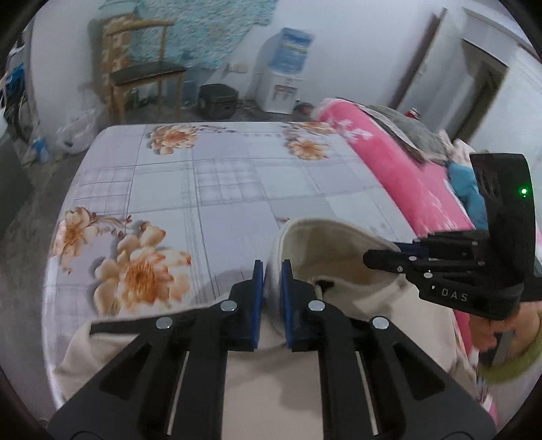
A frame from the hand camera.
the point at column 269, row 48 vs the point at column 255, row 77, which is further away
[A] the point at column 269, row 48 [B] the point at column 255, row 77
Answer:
[B]
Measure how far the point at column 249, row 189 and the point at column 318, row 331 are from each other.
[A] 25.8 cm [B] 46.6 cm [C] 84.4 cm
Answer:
[A]
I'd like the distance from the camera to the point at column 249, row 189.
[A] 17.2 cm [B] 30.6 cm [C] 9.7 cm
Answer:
[B]
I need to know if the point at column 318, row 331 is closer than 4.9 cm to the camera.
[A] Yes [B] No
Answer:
[B]
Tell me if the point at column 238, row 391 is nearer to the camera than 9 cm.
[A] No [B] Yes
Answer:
[A]
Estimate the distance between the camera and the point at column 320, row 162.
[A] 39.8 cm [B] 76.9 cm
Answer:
[A]
